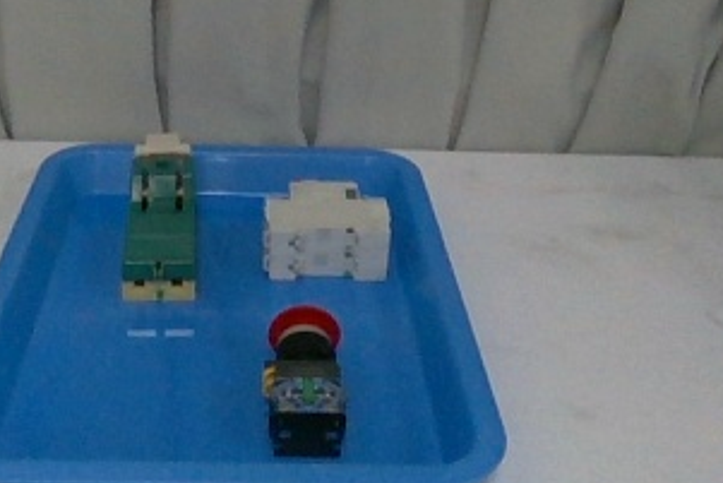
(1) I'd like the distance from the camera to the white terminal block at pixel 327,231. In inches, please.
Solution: 23.0 in or so.
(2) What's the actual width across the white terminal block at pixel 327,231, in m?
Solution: 0.076 m, roughly.
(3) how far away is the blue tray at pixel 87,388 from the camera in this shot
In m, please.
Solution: Around 0.509 m.
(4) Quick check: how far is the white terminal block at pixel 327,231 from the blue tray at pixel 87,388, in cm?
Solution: Looks like 17.3 cm.
